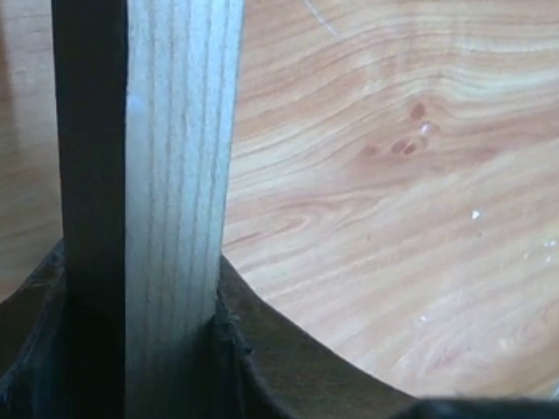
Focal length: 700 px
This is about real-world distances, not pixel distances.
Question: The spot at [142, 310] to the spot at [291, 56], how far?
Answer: 9 cm.

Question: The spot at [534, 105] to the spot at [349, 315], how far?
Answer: 9 cm.

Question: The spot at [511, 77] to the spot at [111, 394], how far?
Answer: 17 cm.

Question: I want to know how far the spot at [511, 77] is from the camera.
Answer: 23 cm.

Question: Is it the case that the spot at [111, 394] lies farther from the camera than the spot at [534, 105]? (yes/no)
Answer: No.

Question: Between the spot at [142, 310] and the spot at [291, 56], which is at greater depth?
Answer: The spot at [291, 56].

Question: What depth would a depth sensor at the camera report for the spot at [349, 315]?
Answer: 23 cm.

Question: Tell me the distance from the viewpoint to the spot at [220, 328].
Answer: 10 cm.

